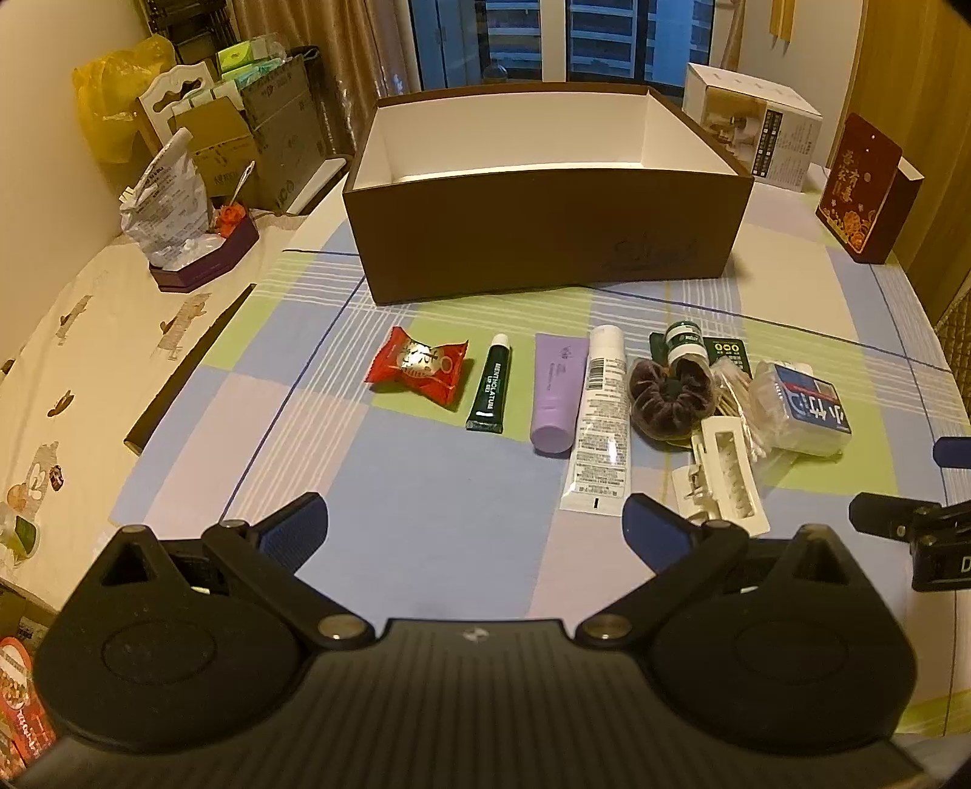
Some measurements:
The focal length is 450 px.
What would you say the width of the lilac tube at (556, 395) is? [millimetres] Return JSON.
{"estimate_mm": 32}
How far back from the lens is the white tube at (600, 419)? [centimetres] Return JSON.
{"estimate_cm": 29.6}
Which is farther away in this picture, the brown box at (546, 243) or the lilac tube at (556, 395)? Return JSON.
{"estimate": "brown box"}
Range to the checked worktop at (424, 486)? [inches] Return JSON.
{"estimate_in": 11.5}
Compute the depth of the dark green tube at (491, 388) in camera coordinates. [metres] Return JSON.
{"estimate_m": 0.327}
